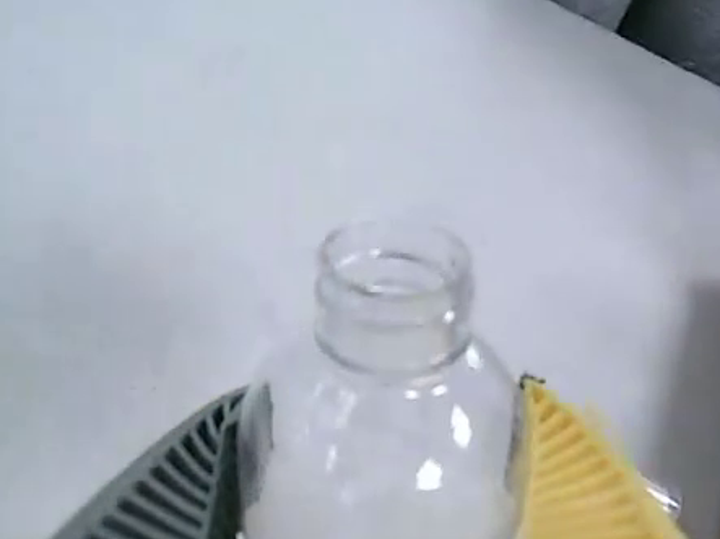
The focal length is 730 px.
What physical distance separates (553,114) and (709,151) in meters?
0.083

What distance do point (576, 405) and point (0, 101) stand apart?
263 mm

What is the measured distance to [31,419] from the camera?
0.793 ft

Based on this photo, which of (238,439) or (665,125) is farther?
(665,125)

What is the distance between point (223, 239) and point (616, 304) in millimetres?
168

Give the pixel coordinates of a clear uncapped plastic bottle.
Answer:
(392, 482)

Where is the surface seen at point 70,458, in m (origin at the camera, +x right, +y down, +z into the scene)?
(-0.093, 0.061, 0.238)

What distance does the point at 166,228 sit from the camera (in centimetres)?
28.8

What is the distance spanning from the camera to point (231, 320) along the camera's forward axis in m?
0.274

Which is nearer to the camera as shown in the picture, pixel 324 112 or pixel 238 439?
pixel 238 439

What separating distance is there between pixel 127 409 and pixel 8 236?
0.270 feet

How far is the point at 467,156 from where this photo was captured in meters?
0.340

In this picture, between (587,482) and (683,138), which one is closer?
(587,482)

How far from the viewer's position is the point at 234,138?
0.317m

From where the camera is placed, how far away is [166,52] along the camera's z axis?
13.17 inches

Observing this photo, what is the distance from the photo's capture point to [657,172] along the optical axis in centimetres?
36.0

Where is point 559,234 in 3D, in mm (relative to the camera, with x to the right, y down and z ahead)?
(89, -16, 328)

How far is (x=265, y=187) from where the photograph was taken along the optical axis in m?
0.308
